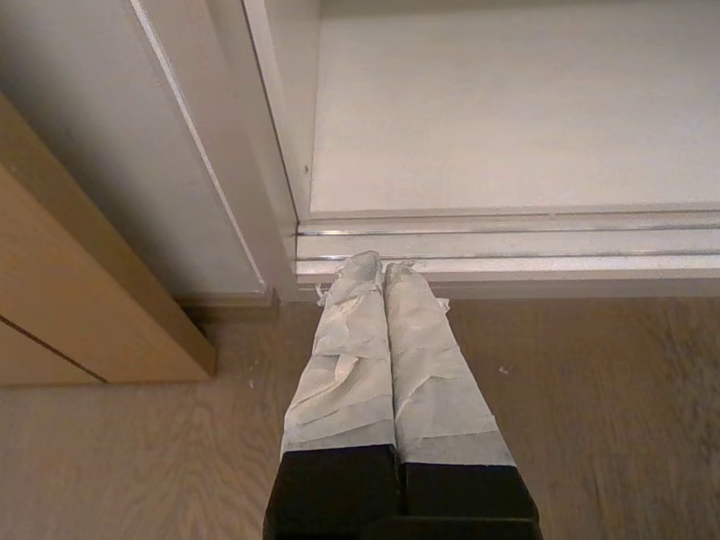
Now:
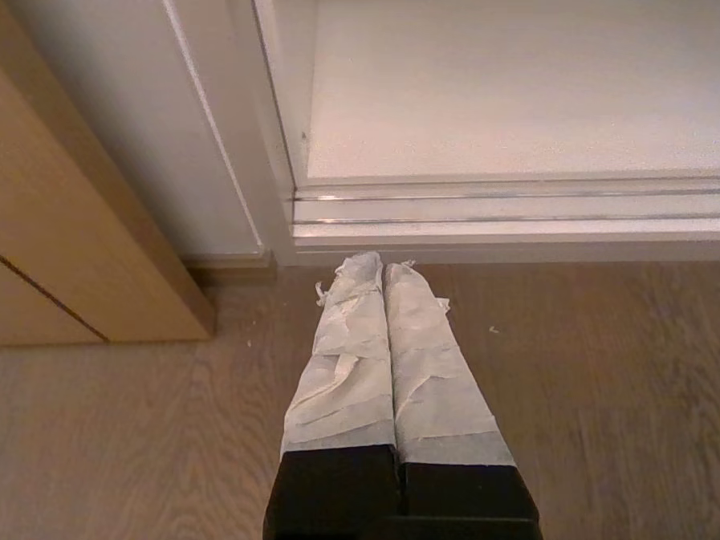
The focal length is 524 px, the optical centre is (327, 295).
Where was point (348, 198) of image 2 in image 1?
[353, 233]
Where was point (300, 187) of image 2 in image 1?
[303, 221]
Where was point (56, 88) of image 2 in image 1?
[42, 155]
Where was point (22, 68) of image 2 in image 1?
[4, 141]
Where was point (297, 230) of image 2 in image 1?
[300, 267]
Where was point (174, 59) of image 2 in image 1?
[169, 112]
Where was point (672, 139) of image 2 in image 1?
[688, 170]
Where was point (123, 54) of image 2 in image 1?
[115, 108]
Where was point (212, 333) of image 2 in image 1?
[212, 373]
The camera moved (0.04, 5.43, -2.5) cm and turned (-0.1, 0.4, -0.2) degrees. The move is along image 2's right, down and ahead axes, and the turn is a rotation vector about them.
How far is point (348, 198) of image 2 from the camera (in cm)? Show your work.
Match in image 1: (353, 233)
Lens distortion: small
With the camera's turn undone = (353, 233) rotated by (0.1, -0.4, 0.2) degrees = (350, 232)
Disparity in y = 232 − 198 = 34 px
Pixels from centre = 232 − 295 = -63 px
Depth = (focal length × move down − pixels from centre × move ahead) ÷ disparity = (524 × 5.43 − (-63) × (-2.5)) ÷ 34 = (2845.32 − 157.5) ÷ 34 = 2687.82 ÷ 34 = 79.1 cm
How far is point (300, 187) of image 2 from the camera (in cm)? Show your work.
Match in image 1: (303, 221)
Lens distortion: small
With the camera's turn undone = (303, 221) rotated by (0.1, -0.4, 0.2) degrees = (300, 220)
Disparity in y = 220 − 187 = 33 px
Pixels from centre = 220 − 295 = -75 px
Depth = (focal length × move down − pixels from centre × move ahead) ÷ disparity = (524 × 5.43 − (-75) × (-2.5)) ÷ 33 = (2845.32 − 187.5) ÷ 33 = 2657.82 ÷ 33 = 80.5 cm
